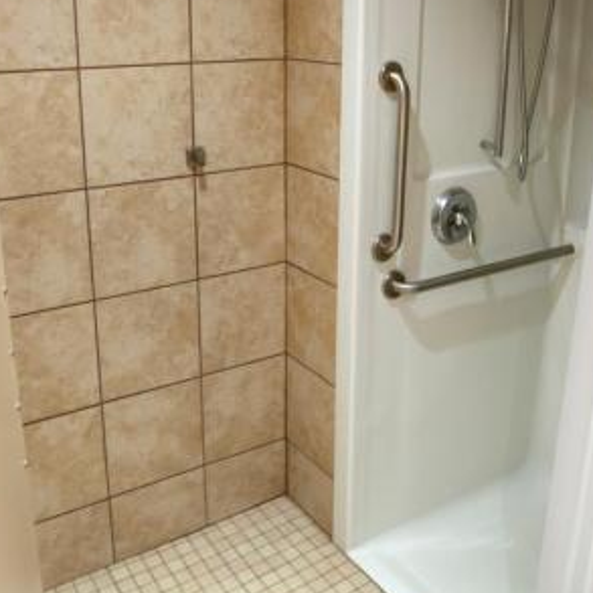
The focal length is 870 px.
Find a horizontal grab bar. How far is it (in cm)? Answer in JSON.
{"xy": [476, 272], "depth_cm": 234.9}
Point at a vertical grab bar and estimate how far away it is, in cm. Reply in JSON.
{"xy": [401, 138], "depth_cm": 215.8}
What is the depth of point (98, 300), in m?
2.235
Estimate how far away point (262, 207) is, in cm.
242.9
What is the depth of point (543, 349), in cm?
268.7
